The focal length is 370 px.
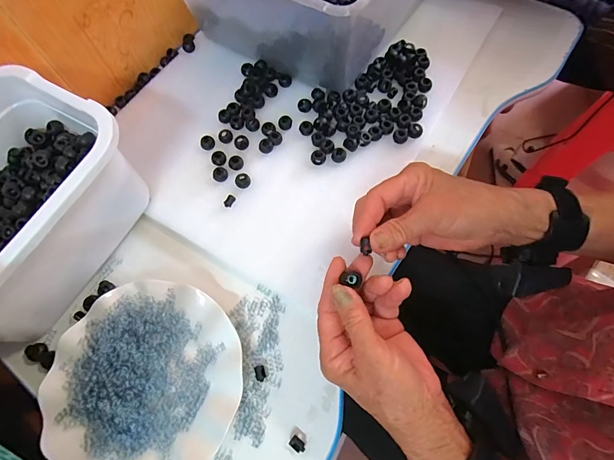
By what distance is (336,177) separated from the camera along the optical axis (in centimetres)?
43.0

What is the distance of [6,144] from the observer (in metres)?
0.41

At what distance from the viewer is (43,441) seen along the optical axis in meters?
0.32

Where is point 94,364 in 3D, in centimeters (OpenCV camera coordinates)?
(-19.7, 12.4, 33.9)

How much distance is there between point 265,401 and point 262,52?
441 mm

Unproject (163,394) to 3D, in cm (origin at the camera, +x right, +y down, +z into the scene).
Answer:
(-13.4, 15.4, 34.3)

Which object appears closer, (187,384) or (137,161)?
(187,384)

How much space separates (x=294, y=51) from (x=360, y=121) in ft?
0.39

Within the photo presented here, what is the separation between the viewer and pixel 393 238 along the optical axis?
0.29 metres

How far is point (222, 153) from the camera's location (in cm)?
44.5

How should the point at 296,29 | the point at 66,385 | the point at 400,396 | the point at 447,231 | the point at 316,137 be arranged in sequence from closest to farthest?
the point at 400,396
the point at 447,231
the point at 66,385
the point at 296,29
the point at 316,137

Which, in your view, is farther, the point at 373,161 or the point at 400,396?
the point at 373,161

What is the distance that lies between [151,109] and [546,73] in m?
0.54

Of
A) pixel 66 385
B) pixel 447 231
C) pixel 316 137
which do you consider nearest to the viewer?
pixel 447 231

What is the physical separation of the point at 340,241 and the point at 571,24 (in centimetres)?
48.0

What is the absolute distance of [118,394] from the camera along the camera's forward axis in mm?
330

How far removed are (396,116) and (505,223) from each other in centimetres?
21.3

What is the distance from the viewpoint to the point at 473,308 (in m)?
0.43

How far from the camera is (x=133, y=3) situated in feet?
1.56

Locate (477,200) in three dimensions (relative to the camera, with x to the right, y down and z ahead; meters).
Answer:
(0.136, -0.024, 0.292)

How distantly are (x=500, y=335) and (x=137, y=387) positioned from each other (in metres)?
0.40

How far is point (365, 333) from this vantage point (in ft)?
0.90

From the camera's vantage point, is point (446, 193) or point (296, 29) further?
point (296, 29)
